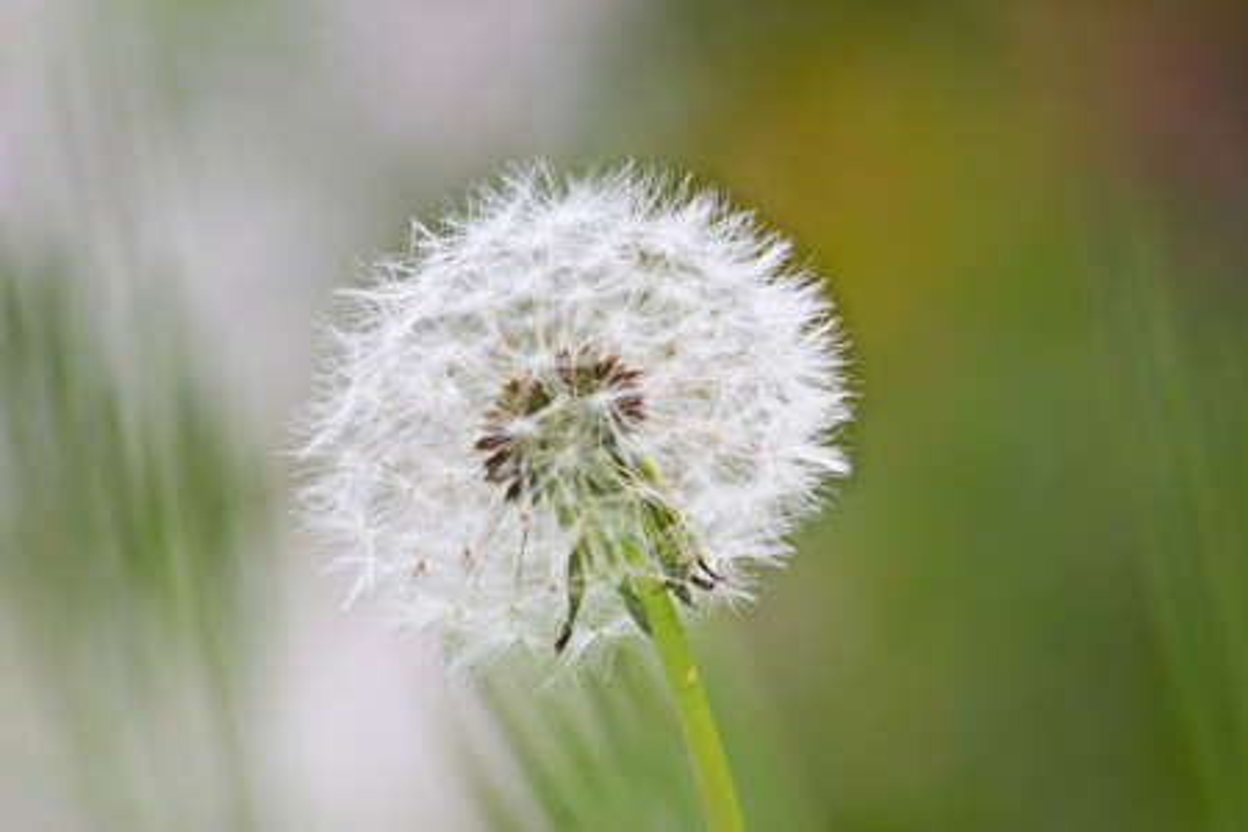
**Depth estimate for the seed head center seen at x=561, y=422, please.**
about 15.4 centimeters

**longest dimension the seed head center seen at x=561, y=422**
about 1.3 centimeters

